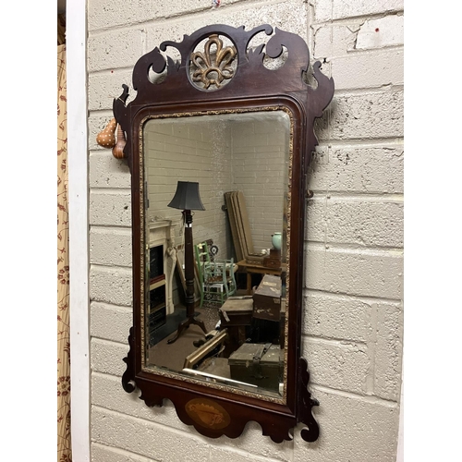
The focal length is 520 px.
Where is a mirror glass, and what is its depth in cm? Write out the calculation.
Location: (218, 246)
Opposite edges: (218, 113), (221, 384)
Size in pixels = √((221 - 218)² + (384 - 113)²) = 271 px
Actual size ≈ 65.0 cm
Distance from the camera = focal length · actual size / size in pixels = 520 · 65.0 / 271 = 124.7 cm
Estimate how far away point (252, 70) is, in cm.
119.8
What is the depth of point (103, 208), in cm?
143.8
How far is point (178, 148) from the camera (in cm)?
129.2
